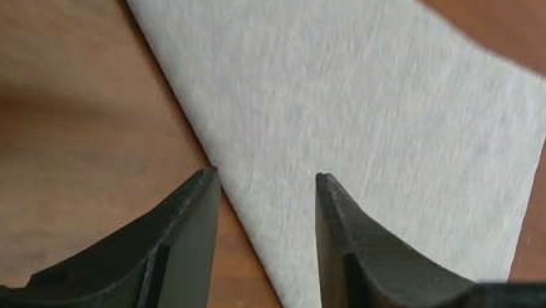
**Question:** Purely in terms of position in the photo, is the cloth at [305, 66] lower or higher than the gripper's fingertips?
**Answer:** higher

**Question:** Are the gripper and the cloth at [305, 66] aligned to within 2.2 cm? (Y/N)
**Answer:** N

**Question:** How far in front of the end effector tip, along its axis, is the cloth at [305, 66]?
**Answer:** 10.0 cm

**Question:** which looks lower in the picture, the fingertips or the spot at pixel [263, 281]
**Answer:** the spot at pixel [263, 281]

